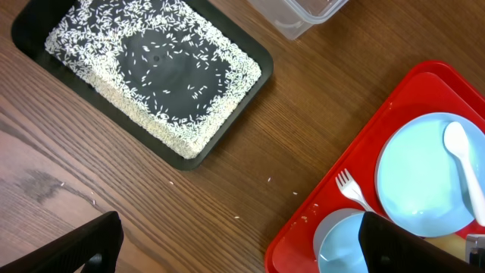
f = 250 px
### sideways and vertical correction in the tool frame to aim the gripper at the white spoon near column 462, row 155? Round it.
Right by 33 centimeters, then down by 11 centimeters

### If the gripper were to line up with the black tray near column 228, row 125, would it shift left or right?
Left

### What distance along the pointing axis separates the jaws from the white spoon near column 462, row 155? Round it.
Approximately 24 centimeters

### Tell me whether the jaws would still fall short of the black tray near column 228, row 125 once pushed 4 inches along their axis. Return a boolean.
True

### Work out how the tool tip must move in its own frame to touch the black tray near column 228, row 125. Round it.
Left by 2 centimeters, then down by 6 centimeters, then forward by 24 centimeters

